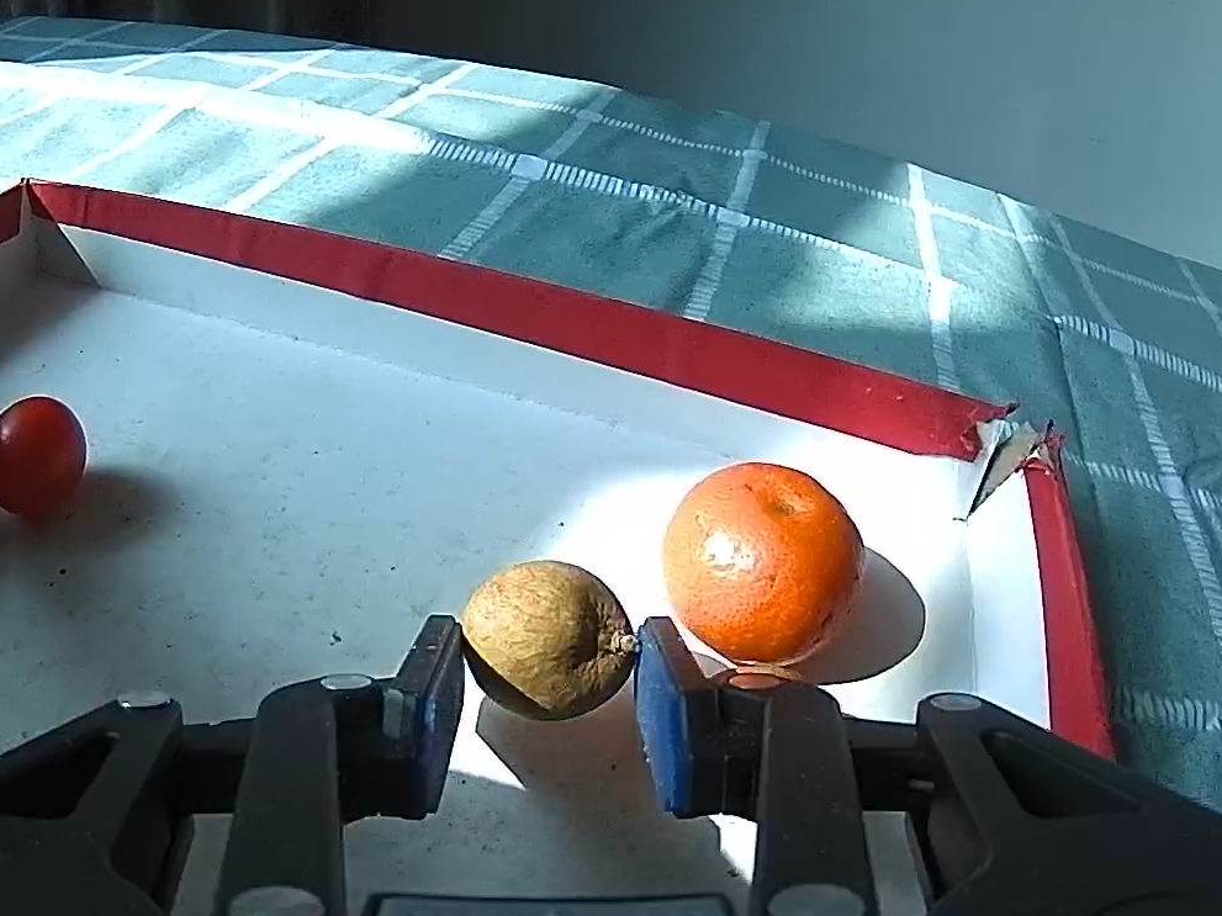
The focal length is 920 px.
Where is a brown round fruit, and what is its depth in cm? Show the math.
Position in the image: (546, 634)
Edges: (510, 568), (583, 713)
Size in pixels = sqrt((583 - 510)^2 + (713 - 568)^2) = 162 px
Physical size ≈ 2.6 cm
Distance = focal length * physical size / size in pixels = 920 * 2.6 / 162 = 14.8 cm
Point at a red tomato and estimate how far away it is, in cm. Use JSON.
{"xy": [33, 450], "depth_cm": 18.7}
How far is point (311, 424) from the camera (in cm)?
23.7
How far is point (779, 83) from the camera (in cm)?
99.9
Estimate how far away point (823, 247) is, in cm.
37.3
